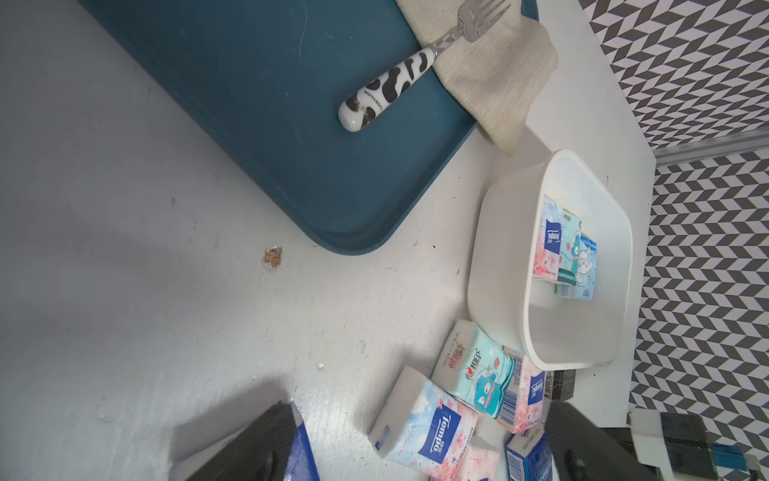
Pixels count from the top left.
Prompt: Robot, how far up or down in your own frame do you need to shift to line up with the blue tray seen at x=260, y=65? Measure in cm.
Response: 10.6 centimeters up.

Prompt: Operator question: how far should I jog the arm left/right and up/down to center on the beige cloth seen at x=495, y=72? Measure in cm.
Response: 7.6 centimeters right, 11.2 centimeters up.

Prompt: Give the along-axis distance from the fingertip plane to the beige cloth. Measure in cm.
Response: 19.6 centimeters.

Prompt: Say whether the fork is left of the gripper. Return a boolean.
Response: True

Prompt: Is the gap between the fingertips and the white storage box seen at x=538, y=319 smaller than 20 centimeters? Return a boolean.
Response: False

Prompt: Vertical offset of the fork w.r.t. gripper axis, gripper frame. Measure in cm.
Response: 9.5 centimeters up.

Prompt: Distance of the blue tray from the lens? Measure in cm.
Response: 13.4 centimeters.

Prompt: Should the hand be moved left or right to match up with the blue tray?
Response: Left.

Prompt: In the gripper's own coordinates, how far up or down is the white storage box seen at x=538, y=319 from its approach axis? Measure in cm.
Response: 13.1 centimeters down.

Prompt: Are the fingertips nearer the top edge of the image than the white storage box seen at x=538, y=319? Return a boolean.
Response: False.

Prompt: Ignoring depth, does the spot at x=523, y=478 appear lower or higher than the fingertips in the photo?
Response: Lower.

